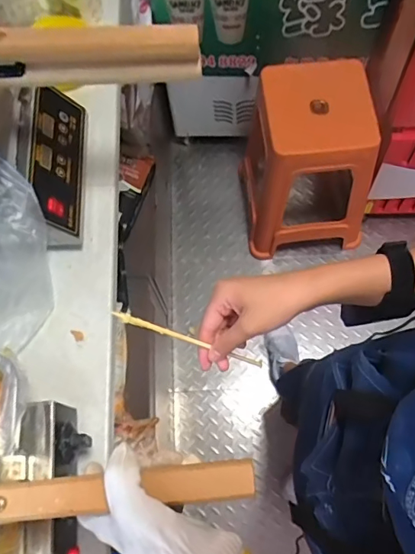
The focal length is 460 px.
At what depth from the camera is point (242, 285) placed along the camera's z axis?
422mm

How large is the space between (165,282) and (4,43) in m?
0.979

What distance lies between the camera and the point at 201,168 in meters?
1.715

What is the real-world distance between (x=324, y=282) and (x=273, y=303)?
1.92 inches

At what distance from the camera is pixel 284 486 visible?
124.3 cm

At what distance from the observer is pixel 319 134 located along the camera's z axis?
3.825 ft

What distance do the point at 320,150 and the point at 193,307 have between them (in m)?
0.612

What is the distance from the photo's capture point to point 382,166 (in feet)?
4.245

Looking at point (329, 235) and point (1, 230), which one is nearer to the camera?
point (1, 230)

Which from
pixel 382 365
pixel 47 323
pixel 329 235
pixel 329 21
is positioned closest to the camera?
pixel 382 365

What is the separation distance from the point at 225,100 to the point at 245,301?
48.85 inches

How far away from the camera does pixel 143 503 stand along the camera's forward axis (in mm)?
329

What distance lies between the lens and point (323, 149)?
3.810ft

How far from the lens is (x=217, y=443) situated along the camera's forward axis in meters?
1.326

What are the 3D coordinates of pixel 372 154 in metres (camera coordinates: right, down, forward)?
(0.425, -0.295, 1.182)

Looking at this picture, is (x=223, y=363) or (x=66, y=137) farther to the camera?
(x=66, y=137)

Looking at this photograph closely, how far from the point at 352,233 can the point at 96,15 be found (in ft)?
3.008

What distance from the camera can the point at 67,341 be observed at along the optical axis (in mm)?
657

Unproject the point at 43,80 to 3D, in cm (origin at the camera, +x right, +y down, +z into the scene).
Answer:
(-17.3, -20.6, 57.2)

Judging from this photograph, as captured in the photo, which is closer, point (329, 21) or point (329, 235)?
point (329, 21)

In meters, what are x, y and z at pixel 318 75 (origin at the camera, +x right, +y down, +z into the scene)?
(0.294, -0.492, 1.238)

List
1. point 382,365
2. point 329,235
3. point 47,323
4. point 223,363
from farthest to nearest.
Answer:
1. point 329,235
2. point 47,323
3. point 382,365
4. point 223,363

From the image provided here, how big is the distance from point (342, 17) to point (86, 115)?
81.4 cm
